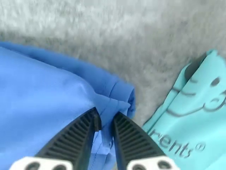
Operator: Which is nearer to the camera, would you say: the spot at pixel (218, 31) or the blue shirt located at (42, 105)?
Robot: blue shirt located at (42, 105)
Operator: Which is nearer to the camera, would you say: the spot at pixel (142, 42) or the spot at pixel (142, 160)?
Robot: spot at pixel (142, 160)
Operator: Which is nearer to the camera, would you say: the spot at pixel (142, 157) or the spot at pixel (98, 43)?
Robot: spot at pixel (142, 157)
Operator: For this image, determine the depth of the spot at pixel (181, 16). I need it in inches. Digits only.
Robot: 6.5
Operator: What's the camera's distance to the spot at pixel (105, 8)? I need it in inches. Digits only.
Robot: 6.3
